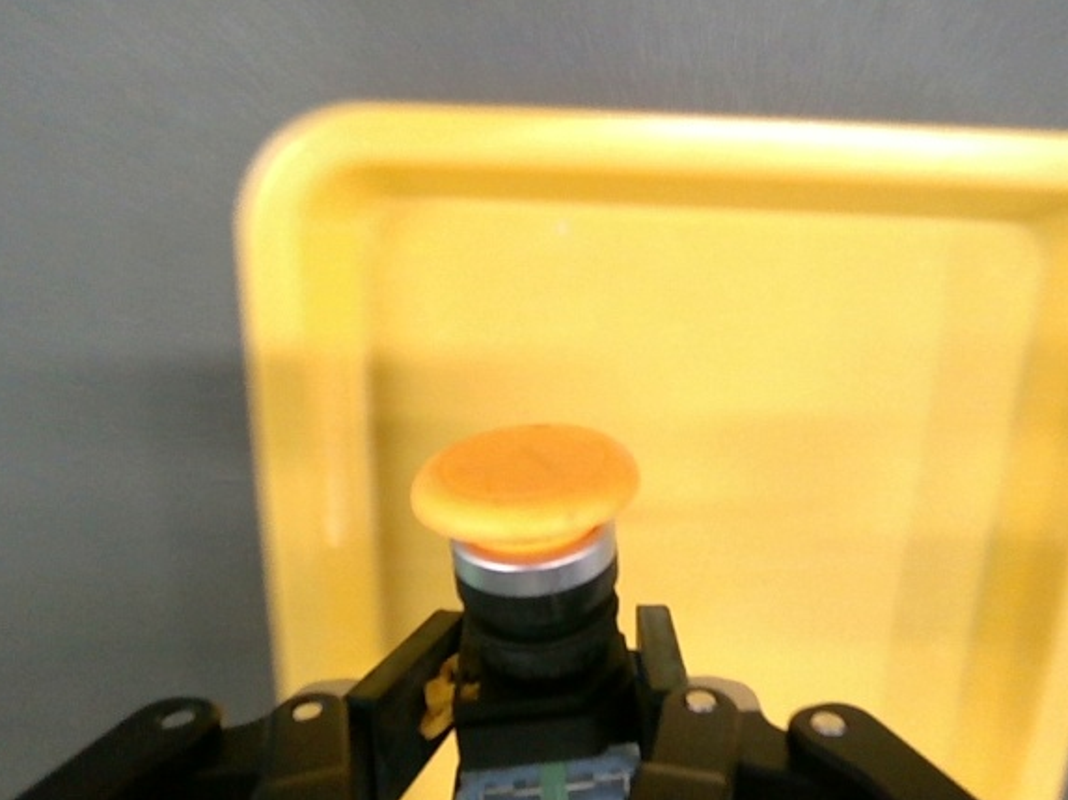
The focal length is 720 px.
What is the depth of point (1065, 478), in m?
0.234
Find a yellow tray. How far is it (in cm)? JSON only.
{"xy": [869, 349], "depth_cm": 24.1}
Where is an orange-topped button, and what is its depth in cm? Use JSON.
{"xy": [522, 491], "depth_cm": 12.9}
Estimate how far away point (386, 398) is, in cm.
24.3
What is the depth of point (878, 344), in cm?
24.1
